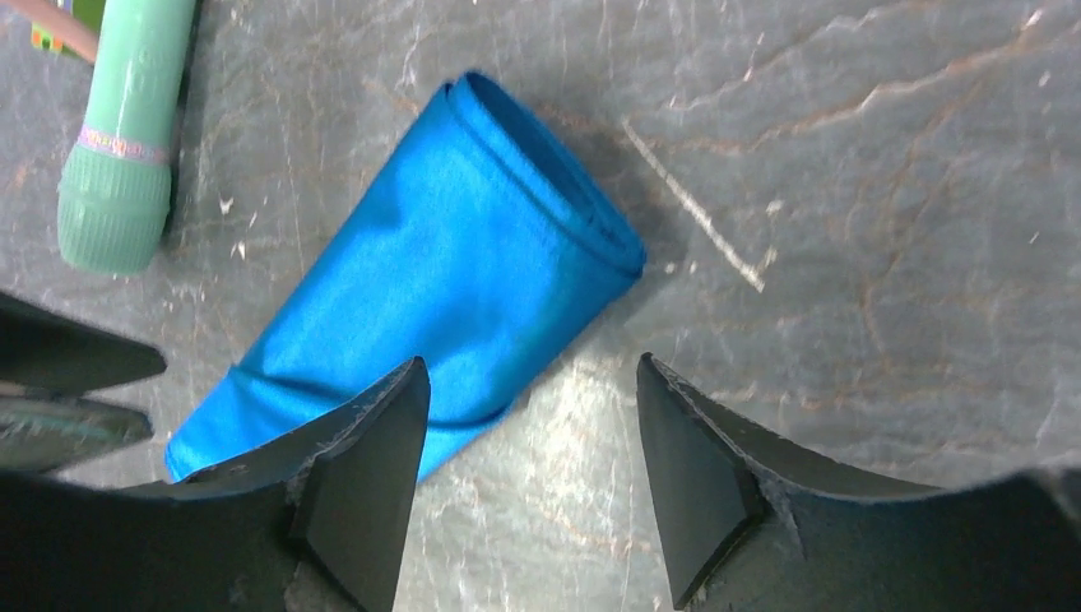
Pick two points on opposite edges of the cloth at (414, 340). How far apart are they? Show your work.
True size ≈ 9.3 cm
Edges: (314, 264), (506, 411)
Size in pixels = √((506 − 314)² + (411 − 264)²) = 242 px
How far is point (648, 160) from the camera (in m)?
0.175
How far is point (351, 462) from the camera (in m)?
0.087
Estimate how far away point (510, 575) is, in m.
0.211
